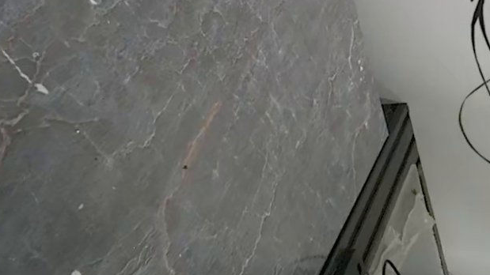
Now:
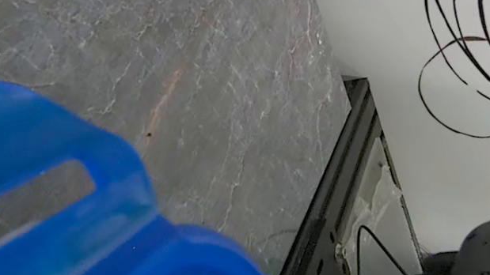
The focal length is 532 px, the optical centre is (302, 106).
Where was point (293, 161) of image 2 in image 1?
[325, 190]
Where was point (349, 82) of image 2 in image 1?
[388, 107]
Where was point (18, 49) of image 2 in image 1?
[66, 87]
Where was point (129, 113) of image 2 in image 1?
[167, 146]
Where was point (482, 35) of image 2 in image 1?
out of view
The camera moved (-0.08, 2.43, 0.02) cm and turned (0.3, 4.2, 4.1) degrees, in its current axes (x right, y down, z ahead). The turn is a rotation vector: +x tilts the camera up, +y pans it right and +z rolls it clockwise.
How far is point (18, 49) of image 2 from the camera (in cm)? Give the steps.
Same point in image 1: (66, 87)
Lens distortion: small
Without the rotation = (66, 87) rotated by (-0.3, -4.2, -4.1) degrees = (17, 108)
Disparity in y = 108 - 49 = 59 px
Pixels from centre = 108 - 106 = 2 px
Depth = (focal length * move down - pixels from centre * move ahead) / disparity = (532 * 2.43 - 2 * 0.02) / 59 = (1292.76 - 0.04) / 59 = 1292.72 / 59 = 21.9 cm
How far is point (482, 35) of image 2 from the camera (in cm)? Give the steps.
Same point in image 1: out of view, so can't triangulate
Depth ≈ 55.7 cm
